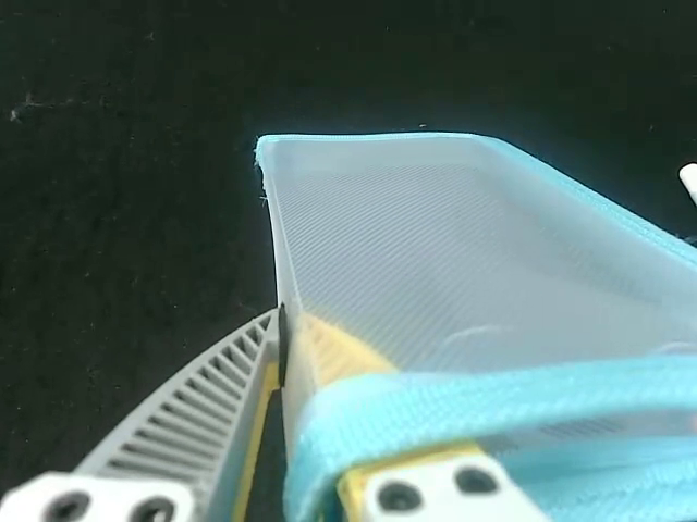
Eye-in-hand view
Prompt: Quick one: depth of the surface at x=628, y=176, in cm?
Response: 28.6cm

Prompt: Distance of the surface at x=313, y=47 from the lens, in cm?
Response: 31.4cm

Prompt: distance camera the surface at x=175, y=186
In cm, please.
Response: 27.4cm

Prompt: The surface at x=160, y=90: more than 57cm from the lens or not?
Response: no

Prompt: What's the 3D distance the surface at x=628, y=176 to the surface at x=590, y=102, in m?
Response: 0.053m

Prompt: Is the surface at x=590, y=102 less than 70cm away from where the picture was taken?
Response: yes

